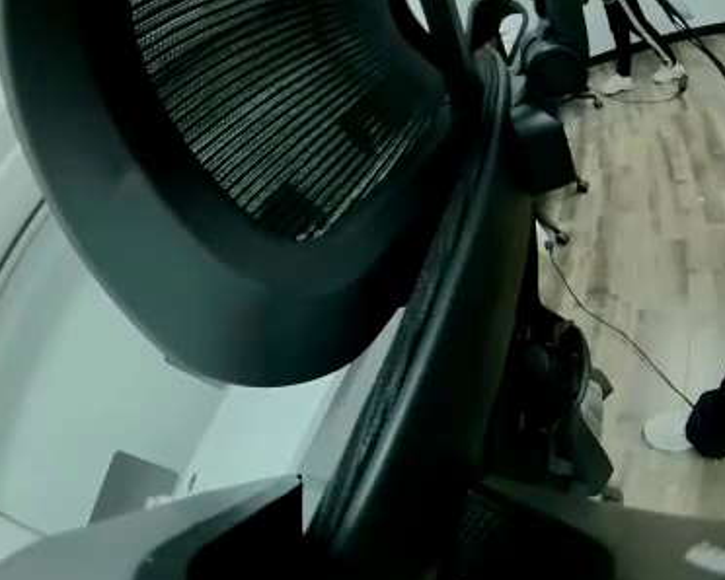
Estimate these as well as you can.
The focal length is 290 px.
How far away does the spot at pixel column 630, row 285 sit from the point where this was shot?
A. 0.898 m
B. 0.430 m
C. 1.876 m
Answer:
A
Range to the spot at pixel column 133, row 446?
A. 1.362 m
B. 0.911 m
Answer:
B
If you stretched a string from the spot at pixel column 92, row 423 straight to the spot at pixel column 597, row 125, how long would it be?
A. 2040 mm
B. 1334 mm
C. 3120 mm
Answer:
C
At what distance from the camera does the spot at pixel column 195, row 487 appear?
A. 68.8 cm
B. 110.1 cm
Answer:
A
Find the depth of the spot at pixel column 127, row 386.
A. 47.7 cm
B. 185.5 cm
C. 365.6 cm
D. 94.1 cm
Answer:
D
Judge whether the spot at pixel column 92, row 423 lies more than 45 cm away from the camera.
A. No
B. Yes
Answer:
B
